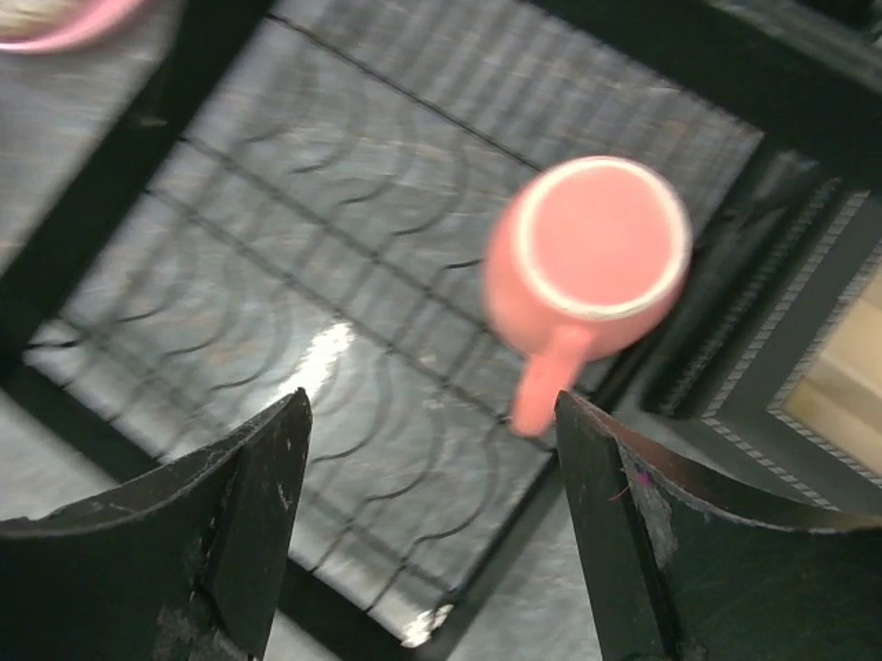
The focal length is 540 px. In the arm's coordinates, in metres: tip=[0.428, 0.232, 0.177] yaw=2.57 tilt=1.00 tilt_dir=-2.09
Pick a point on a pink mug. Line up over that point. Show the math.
Pink mug: at (586, 262)
Going straight down, the gripper lands at: (455, 404)
Error right in the image: about 0.050 m
Error up in the image: about 0.049 m
Image right, in the arm's axes = (cos(yaw), sin(yaw)) = (cos(2.57), sin(2.57)) = (-0.841, 0.541)
Image up, in the arm's axes = (-sin(yaw), cos(yaw)) = (-0.541, -0.841)
Move = error right * image right + error up * image up = 0.050 * (-0.841, 0.541) + 0.049 * (-0.541, -0.841) = (-0.069, -0.014) m
New position = tip + move = (0.428, 0.232) + (-0.069, -0.014) = (0.359, 0.218) m
Length of the move = sqrt((-0.069)^2 + (-0.014)^2) = 0.070 m
Lined up before the move (within 0.02 m)? 0.070 >= 0.02, so no
